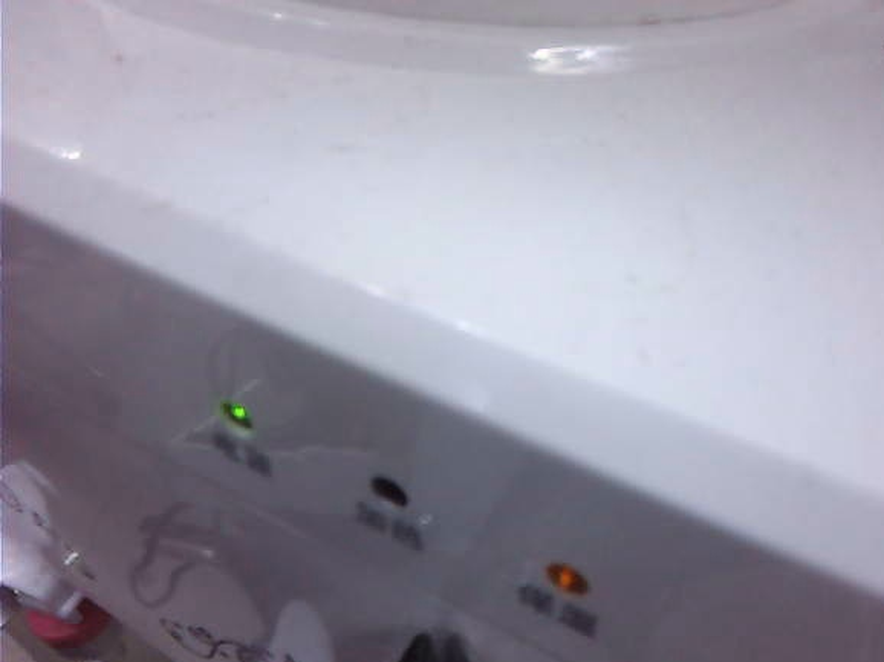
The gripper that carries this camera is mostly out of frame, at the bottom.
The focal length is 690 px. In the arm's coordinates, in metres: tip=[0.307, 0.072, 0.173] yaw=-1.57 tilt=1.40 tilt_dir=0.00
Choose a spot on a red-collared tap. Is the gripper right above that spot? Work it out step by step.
Red-collared tap: pixel (61, 627)
Where the gripper would land: (432, 635)
Offset right in the image ~ -0.134 m
Offset up in the image ~ 0.067 m
Image right, in the arm's axes = (cos(yaw), sin(yaw)) = (cos(-1.57), sin(-1.57)) = (0.001, -1.000)
Image up, in the arm's axes = (-sin(yaw), cos(yaw)) = (1.000, 0.001)
Move = offset right * image right + offset up * image up = -0.134 * (0.001, -1.000) + 0.067 * (1.000, 0.001) = (0.067, 0.134) m
New position = tip + move = (0.307, 0.072) + (0.067, 0.134) = (0.374, 0.206) m
Length of the move = sqrt(0.067**2 + 0.134**2) = 0.150 m
Lined up (within 0.02 m)? 0.150 >= 0.02, so no
